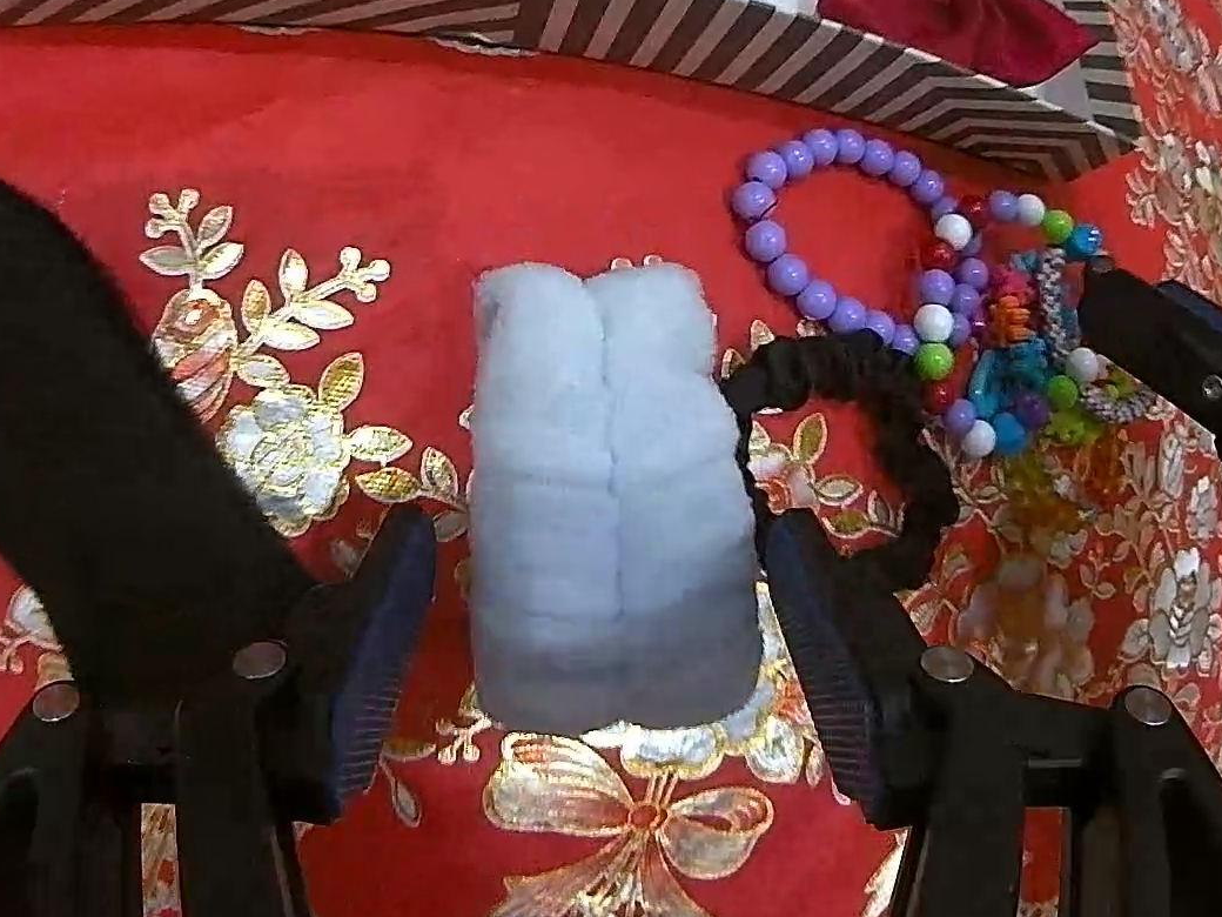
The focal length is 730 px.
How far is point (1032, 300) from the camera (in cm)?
17.1
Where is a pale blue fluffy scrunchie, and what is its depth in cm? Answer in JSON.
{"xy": [609, 489], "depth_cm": 11.1}
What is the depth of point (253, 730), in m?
0.064
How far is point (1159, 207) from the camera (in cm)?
22.4
